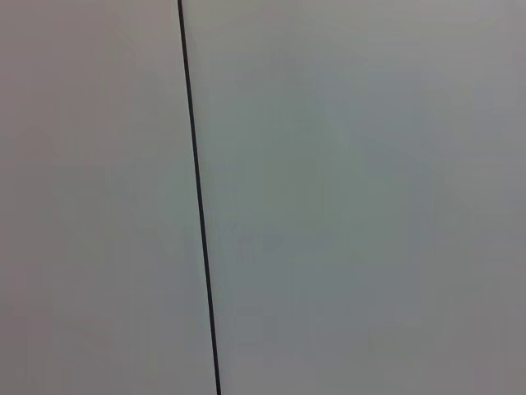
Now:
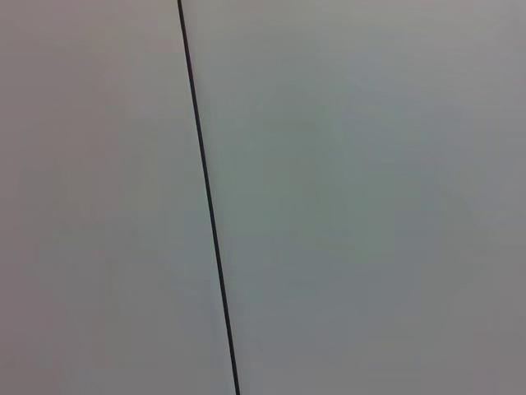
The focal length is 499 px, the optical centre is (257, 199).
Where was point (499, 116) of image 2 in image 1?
[486, 83]
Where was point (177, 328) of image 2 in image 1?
[158, 272]
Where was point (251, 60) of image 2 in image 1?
[245, 11]
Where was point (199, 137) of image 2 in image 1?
[188, 86]
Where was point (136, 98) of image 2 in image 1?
[126, 42]
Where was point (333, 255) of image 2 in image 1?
[313, 210]
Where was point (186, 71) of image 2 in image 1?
[178, 18]
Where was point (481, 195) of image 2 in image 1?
[462, 160]
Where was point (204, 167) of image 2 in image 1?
[191, 116]
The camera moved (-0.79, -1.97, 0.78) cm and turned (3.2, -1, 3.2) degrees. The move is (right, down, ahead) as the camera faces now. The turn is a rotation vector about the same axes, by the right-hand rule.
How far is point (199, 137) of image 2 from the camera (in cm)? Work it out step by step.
In image 1: (188, 86)
Lens distortion: small
Corrected for the turn = (188, 86) rotated by (-3.2, 1, -3.2) degrees = (192, 119)
Shift in y = 119 − 137 = -18 px
Pixels from centre = 119 − 199 = -80 px
Depth = (focal length × move down − pixels from centre × move ahead) ÷ shift = (499 × (-1.97) − (-80) × 0.78) ÷ (-18) = (-983.03 − (-62.4)) ÷ (-18) = -920.63 ÷ (-18) = 51.1 cm
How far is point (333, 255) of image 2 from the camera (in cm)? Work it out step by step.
In image 1: (313, 210)
Lens distortion: small
Corrected for the turn = (313, 210) rotated by (-3.2, 1, -3.2) degrees = (323, 235)
Shift in y = 235 − 255 = -20 px
Pixels from centre = 235 − 199 = 36 px
Depth = (focal length × move down − pixels from centre × move ahead) ÷ shift = (499 × (-1.97) − 36 × 0.78) ÷ (-20) = (-983.03 − 28.08) ÷ (-20) = -1011.11 ÷ (-20) = 50.6 cm
